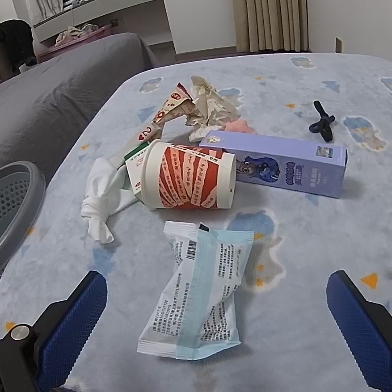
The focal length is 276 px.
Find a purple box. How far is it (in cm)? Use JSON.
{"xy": [283, 168], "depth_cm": 26.8}
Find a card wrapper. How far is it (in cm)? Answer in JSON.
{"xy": [166, 115], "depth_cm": 33.4}
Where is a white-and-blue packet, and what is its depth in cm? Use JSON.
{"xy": [200, 293], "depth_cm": 18.7}
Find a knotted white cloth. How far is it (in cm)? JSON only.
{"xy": [102, 199], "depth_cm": 28.2}
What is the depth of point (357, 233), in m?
0.23
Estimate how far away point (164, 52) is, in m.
2.29
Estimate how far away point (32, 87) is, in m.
0.79
